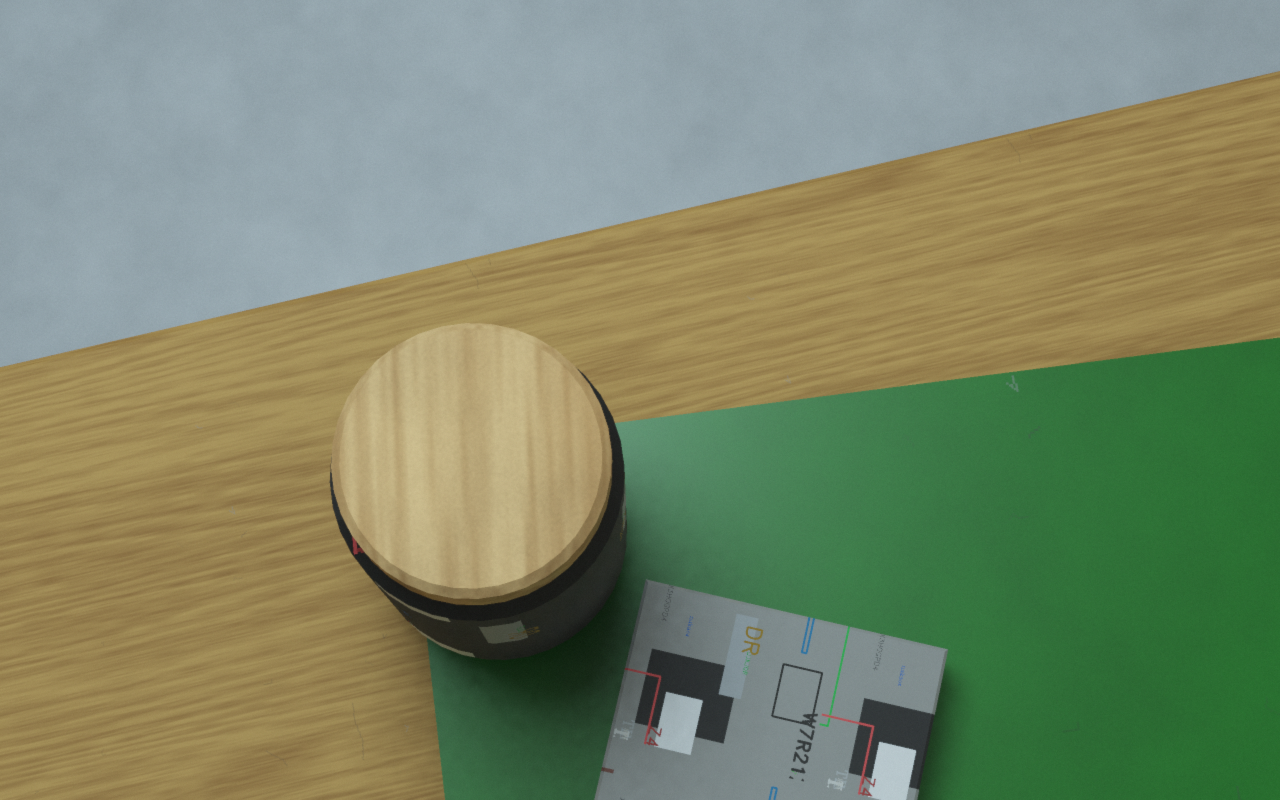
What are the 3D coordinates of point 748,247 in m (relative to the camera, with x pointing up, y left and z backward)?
(0.041, -0.029, -0.637)

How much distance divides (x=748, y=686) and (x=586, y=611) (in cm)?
4.5

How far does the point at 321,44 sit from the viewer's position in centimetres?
130.6

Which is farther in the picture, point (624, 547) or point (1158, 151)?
point (1158, 151)

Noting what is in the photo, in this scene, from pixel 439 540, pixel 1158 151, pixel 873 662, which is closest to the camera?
pixel 439 540

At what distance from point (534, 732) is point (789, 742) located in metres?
0.07

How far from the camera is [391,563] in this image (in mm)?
502

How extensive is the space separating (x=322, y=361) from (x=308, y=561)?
0.05 meters

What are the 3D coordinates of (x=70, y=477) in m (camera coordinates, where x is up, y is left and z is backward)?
(-0.021, 0.151, -0.624)

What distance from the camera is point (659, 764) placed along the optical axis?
58.5 cm

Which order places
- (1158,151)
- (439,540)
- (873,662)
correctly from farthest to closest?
1. (1158,151)
2. (873,662)
3. (439,540)

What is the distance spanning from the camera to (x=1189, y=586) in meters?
0.61

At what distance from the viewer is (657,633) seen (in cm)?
59.2

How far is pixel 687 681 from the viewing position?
58.9cm

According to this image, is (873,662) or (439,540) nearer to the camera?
(439,540)

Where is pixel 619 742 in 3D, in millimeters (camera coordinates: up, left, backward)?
(-86, 5, -586)

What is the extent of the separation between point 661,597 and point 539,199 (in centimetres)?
71.5

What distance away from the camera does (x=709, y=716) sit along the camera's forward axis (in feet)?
1.93

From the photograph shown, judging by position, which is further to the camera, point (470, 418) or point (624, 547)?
point (624, 547)

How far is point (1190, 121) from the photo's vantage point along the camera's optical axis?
64.4 cm

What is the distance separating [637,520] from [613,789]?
0.07 m

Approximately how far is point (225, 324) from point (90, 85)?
713 mm

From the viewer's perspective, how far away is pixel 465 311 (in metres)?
0.63
